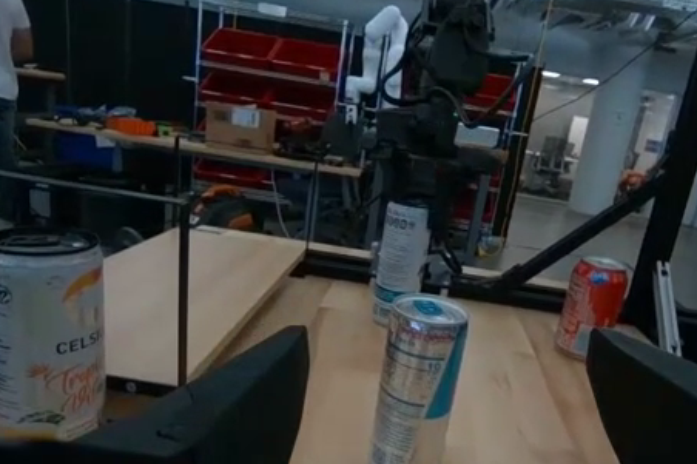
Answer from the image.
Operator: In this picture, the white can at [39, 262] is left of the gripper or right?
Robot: left
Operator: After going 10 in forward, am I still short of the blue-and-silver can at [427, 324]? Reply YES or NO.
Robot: NO
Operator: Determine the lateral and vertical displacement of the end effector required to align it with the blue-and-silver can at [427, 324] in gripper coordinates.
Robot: left 0.1 in / down 3.3 in
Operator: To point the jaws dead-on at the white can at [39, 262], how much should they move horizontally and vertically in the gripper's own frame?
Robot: left 8.2 in / down 1.2 in
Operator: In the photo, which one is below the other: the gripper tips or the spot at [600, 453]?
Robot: the spot at [600, 453]
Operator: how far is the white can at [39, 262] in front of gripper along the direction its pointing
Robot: roughly 5.9 in
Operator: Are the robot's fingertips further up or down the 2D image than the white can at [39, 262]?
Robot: down
